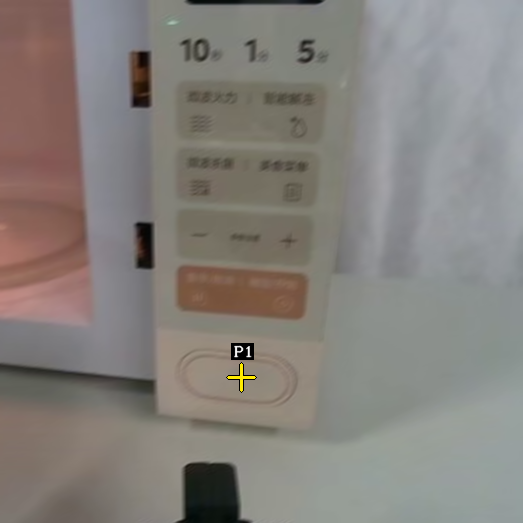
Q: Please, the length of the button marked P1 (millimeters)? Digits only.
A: 57
